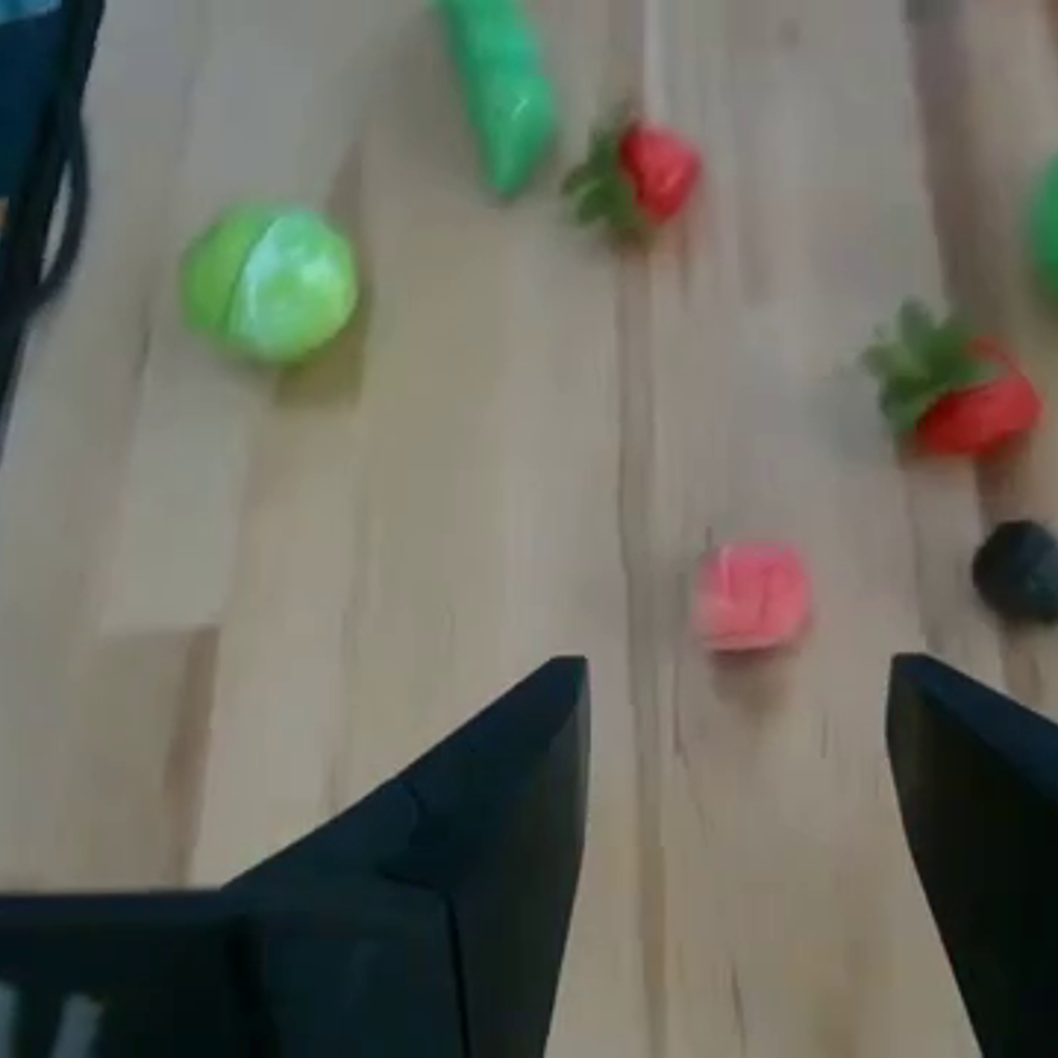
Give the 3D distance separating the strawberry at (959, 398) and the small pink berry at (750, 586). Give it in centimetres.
Approximately 7.1 cm
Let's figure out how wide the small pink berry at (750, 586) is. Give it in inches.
Approximately 1.1 in
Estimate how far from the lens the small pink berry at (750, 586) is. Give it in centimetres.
Approximately 24.0 cm
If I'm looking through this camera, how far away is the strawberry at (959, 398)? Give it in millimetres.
Approximately 243 mm
